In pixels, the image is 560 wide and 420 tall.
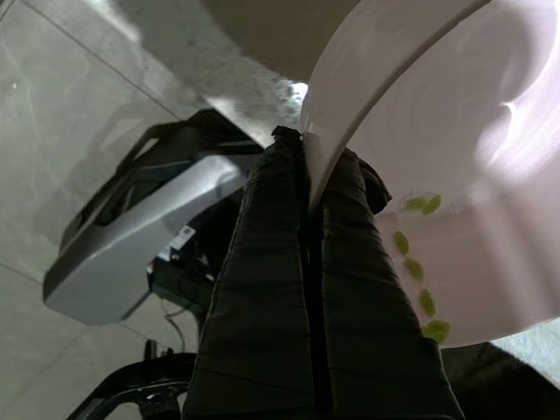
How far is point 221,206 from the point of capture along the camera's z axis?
999 millimetres

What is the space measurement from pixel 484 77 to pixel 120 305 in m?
1.04

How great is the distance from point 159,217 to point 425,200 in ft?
2.70

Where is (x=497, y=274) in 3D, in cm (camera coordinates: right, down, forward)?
(7.4, 2.2, 17.9)

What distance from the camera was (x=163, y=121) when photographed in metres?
1.14

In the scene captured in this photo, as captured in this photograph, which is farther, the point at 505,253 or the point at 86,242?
the point at 86,242

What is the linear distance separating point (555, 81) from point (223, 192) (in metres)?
0.80

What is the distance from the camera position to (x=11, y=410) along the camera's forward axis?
172.5 cm

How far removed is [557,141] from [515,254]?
1.56 inches

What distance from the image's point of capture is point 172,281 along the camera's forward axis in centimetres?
116.4

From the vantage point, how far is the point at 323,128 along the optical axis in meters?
0.12

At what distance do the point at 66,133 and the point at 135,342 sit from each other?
2.406 ft

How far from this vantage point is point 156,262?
1.08 meters

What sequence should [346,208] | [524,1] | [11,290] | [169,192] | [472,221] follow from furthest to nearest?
1. [11,290]
2. [169,192]
3. [472,221]
4. [524,1]
5. [346,208]

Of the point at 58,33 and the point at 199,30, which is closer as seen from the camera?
the point at 199,30

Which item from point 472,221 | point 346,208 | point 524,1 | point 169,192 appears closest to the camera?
point 346,208

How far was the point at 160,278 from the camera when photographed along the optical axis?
1.13m

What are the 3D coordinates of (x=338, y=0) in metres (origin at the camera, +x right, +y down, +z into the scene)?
(0.022, -0.082, 0.199)

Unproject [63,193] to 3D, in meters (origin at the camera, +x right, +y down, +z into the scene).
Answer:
(-0.529, -0.040, 1.225)

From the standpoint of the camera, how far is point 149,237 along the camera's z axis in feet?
3.23

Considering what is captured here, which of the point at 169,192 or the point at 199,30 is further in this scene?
the point at 169,192

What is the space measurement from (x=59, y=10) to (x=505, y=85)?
1.02 metres

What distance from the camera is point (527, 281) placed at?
0.580 ft
